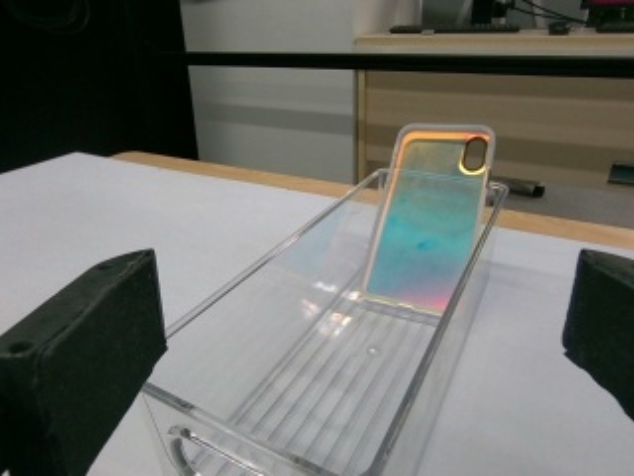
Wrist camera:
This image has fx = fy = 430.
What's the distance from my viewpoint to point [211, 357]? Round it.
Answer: 20 cm.
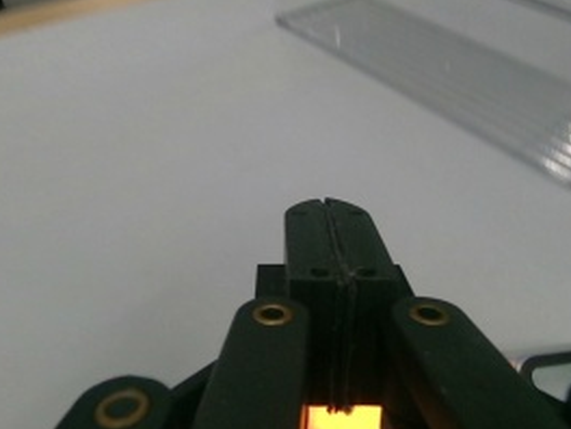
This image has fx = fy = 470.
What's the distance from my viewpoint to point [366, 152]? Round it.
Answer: 24 cm.
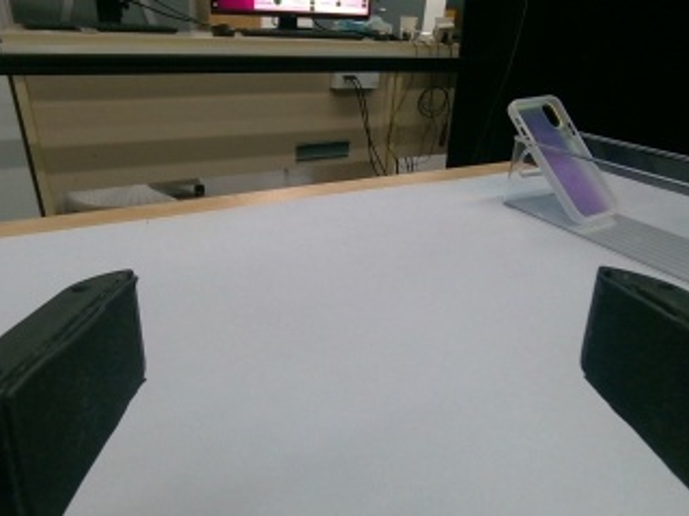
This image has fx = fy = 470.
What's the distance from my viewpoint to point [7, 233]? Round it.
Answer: 42 cm.
